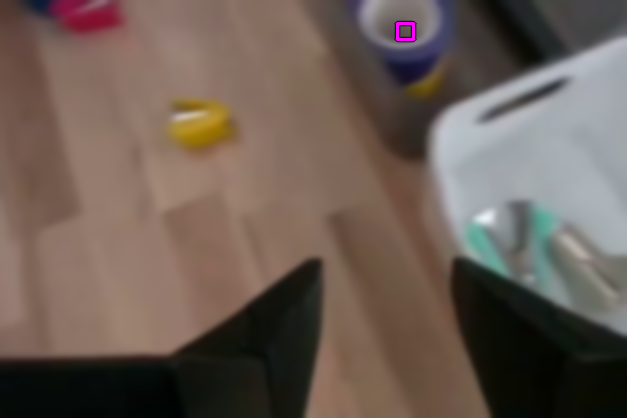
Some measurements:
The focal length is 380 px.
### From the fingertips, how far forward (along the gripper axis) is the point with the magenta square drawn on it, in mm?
144mm

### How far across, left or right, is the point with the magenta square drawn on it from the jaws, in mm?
16mm to the right

